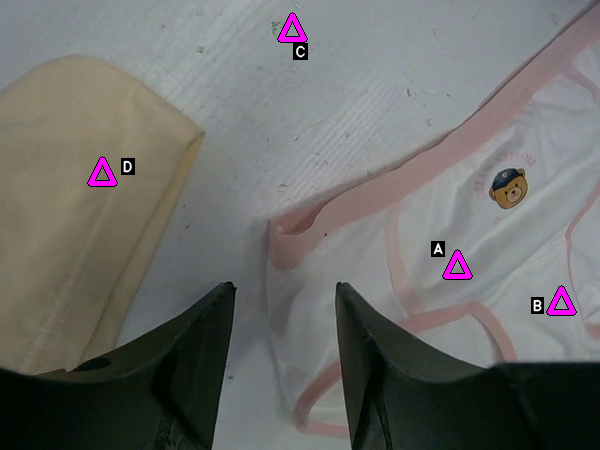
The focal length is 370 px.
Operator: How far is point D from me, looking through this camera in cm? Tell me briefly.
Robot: Depth: 13.4 centimeters.
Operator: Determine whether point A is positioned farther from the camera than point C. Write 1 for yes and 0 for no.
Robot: 1
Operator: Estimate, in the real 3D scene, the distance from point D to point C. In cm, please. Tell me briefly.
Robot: Roughly 9.6 centimeters.
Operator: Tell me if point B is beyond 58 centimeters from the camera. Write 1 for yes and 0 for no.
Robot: 0
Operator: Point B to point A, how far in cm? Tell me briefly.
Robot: Around 10.1 centimeters.
